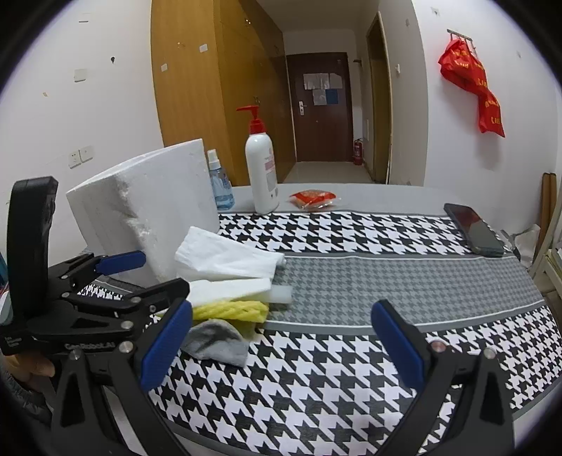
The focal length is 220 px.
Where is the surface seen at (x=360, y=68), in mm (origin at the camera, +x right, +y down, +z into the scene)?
(1231, -2661, 2400)

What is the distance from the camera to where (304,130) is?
340.3 cm

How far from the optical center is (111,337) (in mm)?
80

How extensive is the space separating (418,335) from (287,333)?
0.446 feet

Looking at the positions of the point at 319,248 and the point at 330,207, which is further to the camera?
the point at 330,207

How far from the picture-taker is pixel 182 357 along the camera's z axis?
167mm

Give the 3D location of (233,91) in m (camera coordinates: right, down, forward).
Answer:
(-0.350, -1.082, 1.274)

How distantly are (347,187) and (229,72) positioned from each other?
1381 mm

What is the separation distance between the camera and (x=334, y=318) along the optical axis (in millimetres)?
194

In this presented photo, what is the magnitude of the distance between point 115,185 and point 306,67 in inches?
152.18

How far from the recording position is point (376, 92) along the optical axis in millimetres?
1956

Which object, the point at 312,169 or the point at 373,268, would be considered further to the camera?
the point at 312,169

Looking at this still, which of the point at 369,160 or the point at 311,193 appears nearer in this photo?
the point at 311,193

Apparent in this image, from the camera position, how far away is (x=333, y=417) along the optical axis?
0.113m

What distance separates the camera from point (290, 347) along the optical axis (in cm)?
17.3

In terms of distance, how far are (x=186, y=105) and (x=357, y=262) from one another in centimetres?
156.9

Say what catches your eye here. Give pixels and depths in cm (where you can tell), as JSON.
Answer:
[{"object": "dark phone", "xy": [472, 228]}, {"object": "small blue spray bottle", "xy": [220, 186], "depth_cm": 42.1}]

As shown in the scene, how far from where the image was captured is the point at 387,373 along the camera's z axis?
135 millimetres
